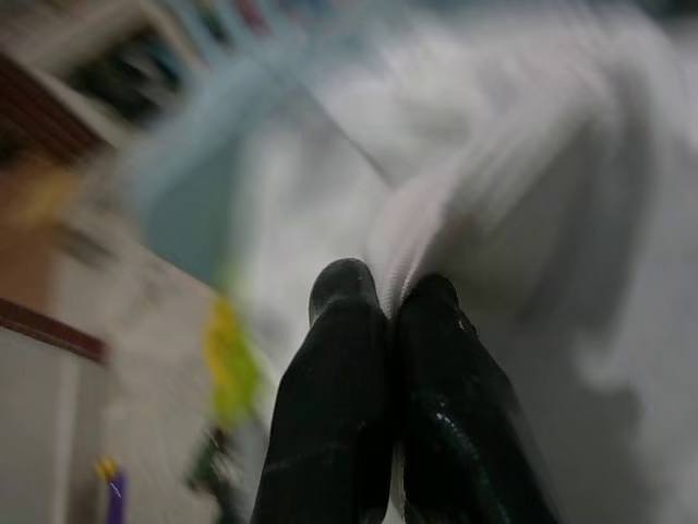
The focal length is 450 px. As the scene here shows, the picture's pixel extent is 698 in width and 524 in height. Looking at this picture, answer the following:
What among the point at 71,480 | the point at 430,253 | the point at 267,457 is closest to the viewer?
the point at 267,457

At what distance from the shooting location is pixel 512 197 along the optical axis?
0.085 m

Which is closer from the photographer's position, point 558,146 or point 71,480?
point 558,146

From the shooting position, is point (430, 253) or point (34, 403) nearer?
point (430, 253)

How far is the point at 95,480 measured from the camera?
0.902 m

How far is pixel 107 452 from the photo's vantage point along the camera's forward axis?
0.918 m

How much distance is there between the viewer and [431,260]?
0.080 m

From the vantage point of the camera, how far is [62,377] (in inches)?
37.74

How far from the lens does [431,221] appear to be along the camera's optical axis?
7.8cm

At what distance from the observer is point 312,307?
8.3cm

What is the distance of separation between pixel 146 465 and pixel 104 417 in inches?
6.67

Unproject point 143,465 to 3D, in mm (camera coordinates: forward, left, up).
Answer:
(880, 425, -407)

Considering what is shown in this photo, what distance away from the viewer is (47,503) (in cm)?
83.6

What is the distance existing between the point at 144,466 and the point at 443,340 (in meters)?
1.003

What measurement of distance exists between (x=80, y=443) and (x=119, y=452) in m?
0.085

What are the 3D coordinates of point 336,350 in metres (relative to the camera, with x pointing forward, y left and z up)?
(0.065, 0.003, -0.013)

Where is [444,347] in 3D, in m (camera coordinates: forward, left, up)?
(0.065, -0.013, -0.012)

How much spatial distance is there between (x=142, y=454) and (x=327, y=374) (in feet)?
3.304

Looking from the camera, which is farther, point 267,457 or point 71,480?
point 71,480

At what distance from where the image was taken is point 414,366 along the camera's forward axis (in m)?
0.064

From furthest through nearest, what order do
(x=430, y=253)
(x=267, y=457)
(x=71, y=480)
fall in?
1. (x=71, y=480)
2. (x=430, y=253)
3. (x=267, y=457)

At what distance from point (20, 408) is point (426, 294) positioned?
3.539 feet
